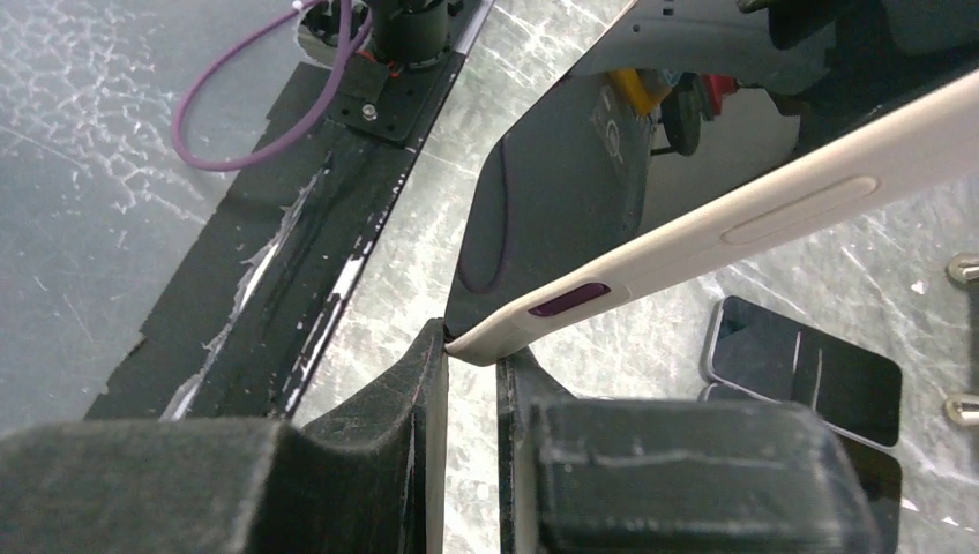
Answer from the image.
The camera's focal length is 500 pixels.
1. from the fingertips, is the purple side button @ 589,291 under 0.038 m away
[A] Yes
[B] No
[B]
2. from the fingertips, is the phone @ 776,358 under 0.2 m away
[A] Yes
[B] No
[B]
